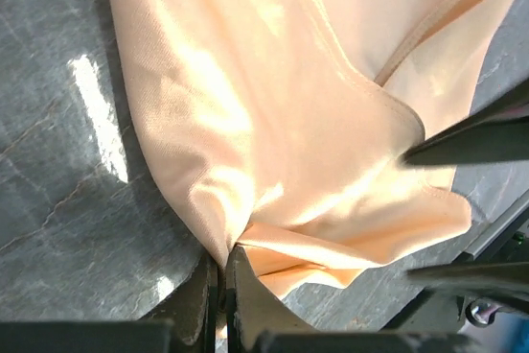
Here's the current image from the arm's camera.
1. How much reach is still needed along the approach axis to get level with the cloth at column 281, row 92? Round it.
6 centimeters
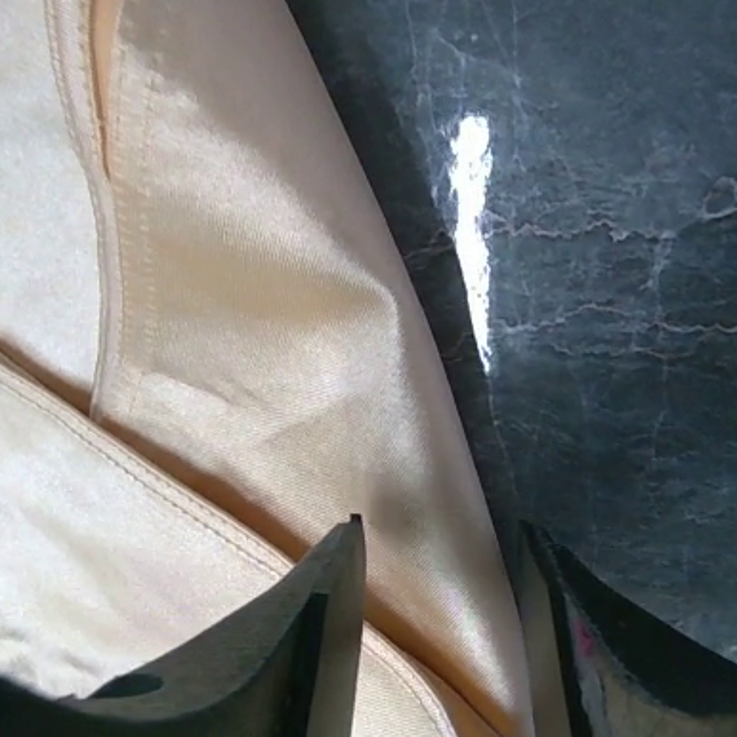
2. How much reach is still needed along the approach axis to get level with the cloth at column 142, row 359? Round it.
4 centimeters
